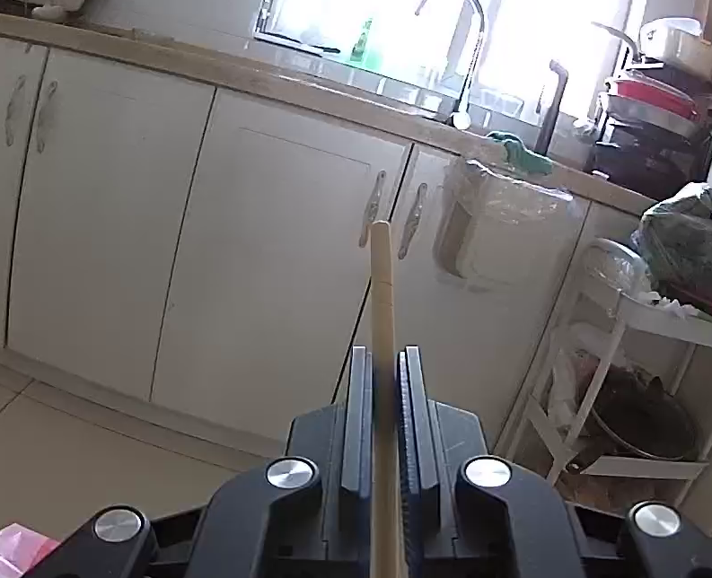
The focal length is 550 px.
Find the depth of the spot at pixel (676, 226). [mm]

799

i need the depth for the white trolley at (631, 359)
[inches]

41.0

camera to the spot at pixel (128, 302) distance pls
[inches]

41.0

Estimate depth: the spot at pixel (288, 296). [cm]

103.8

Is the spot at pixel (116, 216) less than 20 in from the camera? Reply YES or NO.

NO

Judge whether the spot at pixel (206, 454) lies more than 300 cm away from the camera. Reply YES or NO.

NO

